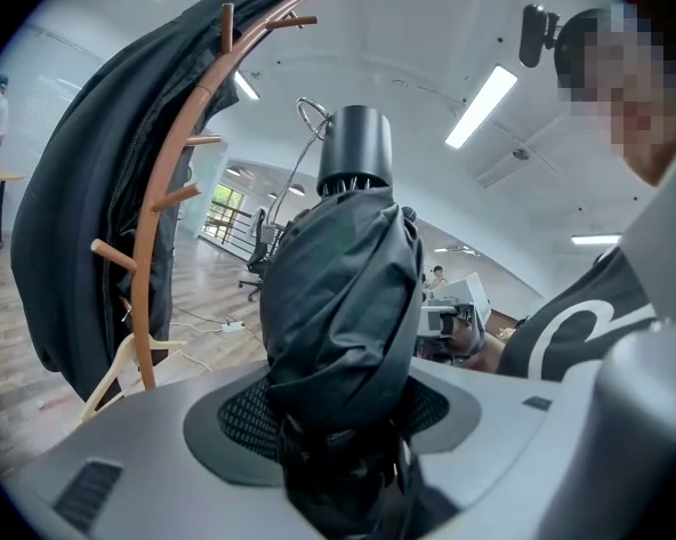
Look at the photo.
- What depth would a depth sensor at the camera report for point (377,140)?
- approximately 0.099 meters
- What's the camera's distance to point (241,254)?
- approximately 3.569 meters
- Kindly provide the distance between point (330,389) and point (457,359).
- approximately 0.182 meters
